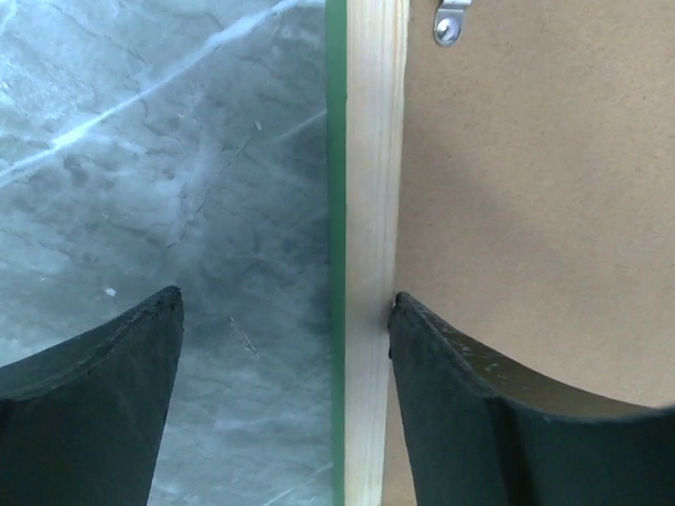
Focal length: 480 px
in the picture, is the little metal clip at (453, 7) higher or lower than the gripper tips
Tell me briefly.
In the picture, the little metal clip at (453, 7) appears higher than the gripper tips.
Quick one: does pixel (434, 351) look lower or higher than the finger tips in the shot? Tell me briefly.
In the shot, pixel (434, 351) appears lower than the finger tips.
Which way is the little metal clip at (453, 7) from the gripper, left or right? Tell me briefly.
It's right for the little metal clip at (453, 7).
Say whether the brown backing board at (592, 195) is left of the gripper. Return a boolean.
false
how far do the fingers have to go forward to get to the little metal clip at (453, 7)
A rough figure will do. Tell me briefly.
4 cm forward.
